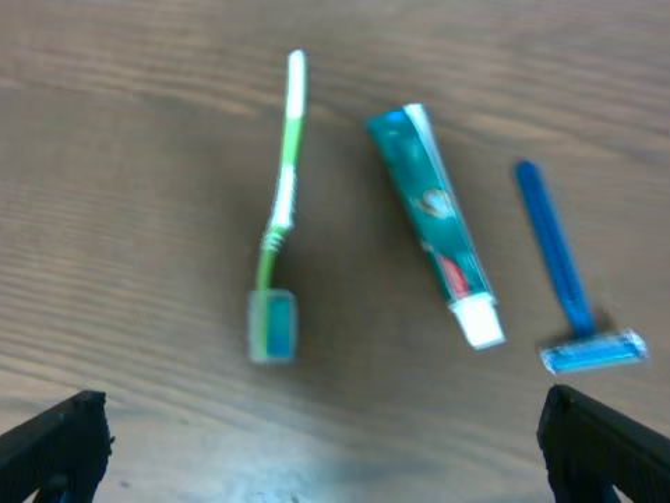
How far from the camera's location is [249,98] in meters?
0.284

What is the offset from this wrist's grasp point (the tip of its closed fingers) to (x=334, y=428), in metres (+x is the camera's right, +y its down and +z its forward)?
(0.005, 0.057, 0.138)

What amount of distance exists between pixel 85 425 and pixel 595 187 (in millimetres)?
282

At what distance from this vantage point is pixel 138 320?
24.5 cm

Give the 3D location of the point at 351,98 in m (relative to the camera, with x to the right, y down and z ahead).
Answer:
(0.010, -0.096, 0.284)

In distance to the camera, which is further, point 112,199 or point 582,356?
point 112,199

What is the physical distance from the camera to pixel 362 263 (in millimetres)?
256

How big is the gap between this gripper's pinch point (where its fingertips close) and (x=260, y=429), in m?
0.152

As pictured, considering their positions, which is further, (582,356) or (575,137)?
(575,137)

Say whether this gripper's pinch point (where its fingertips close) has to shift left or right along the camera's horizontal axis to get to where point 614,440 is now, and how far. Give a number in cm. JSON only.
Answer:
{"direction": "right", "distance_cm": 4.9}

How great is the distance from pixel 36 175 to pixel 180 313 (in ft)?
0.422

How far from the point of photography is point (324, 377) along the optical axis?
23.9cm

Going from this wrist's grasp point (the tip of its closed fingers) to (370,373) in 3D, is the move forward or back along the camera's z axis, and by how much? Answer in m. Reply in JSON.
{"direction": "forward", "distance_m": 0.145}

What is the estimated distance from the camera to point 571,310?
0.247 metres

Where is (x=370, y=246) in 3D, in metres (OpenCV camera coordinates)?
(0.020, -0.003, 0.259)

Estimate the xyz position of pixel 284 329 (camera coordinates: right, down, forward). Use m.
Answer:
(-0.027, 0.041, 0.237)

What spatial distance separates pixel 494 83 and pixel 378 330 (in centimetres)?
17.2

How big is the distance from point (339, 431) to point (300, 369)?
0.037 meters

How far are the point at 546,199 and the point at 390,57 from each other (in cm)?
13.1

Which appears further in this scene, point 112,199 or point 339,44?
point 339,44

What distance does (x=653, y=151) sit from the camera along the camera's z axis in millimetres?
277

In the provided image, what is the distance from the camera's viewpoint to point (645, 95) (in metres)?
0.287

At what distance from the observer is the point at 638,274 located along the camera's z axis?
0.257 m

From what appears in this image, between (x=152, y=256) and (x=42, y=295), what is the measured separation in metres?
0.066

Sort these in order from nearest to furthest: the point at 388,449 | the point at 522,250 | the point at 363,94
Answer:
the point at 388,449
the point at 522,250
the point at 363,94

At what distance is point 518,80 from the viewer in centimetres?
28.9

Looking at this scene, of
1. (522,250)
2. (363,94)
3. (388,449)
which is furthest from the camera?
(363,94)
